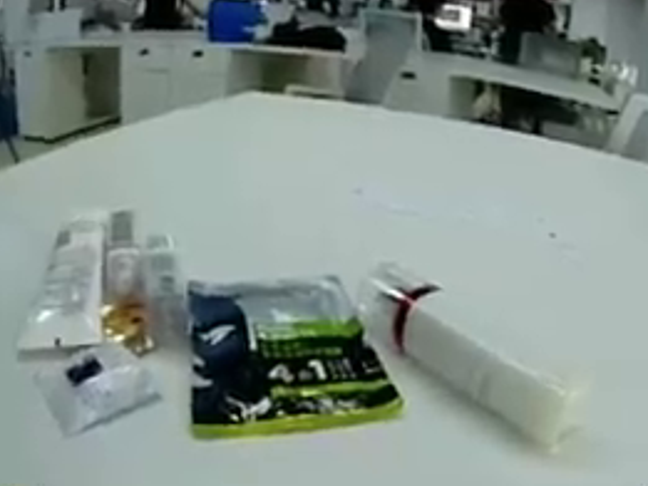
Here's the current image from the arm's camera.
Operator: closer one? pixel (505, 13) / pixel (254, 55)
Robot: Pixel (254, 55)
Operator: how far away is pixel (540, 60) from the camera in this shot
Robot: Roughly 3.27 m
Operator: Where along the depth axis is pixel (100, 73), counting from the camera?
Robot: Roughly 3.51 m
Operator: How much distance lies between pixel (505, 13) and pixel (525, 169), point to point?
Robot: Roughly 3.66 m
